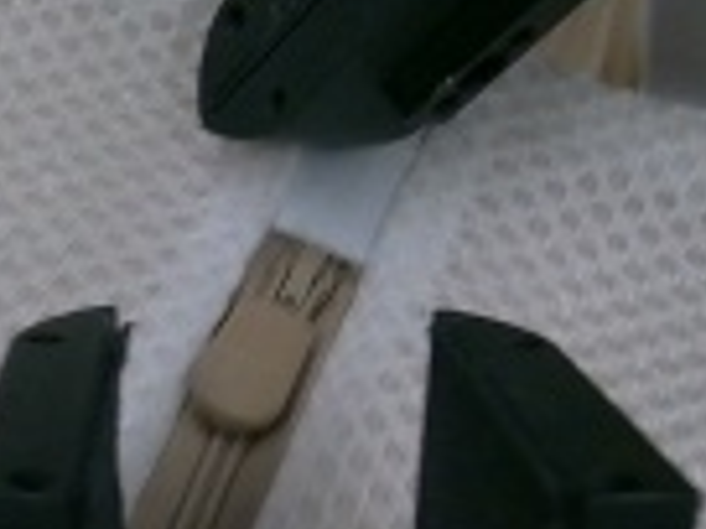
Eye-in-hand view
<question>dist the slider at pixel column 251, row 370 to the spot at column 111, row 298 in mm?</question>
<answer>Approx. 19 mm</answer>
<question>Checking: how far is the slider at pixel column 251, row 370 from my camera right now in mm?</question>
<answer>Approx. 131 mm</answer>
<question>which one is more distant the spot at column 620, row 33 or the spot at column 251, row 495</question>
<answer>The spot at column 620, row 33</answer>
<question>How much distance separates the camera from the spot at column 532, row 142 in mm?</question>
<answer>Approx. 152 mm</answer>
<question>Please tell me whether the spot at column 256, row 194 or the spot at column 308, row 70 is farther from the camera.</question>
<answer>The spot at column 256, row 194</answer>
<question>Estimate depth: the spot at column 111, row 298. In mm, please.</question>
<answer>Approx. 132 mm</answer>
